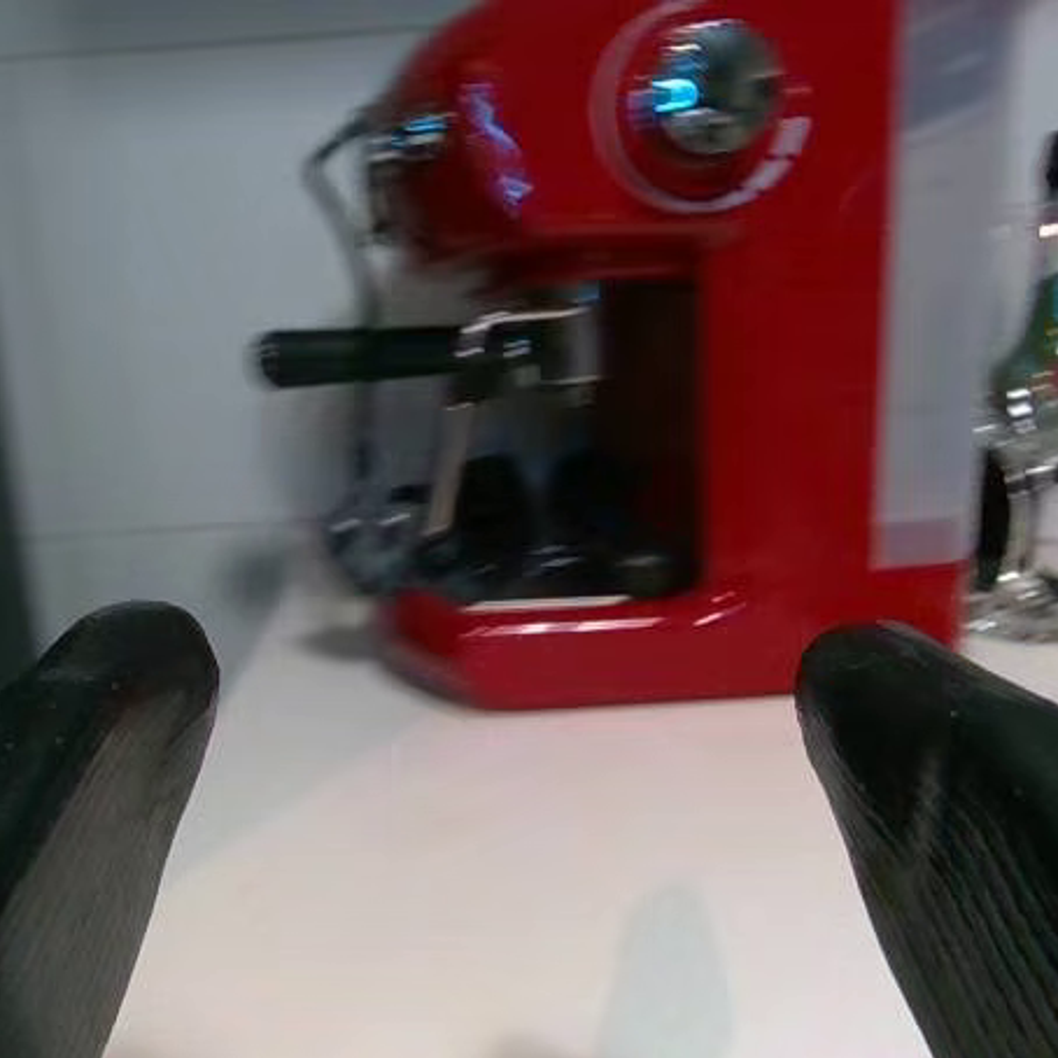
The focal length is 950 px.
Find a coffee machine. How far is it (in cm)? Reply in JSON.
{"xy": [716, 208], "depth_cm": 34.6}
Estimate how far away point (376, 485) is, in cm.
43.3
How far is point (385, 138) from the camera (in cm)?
37.3
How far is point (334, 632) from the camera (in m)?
0.503
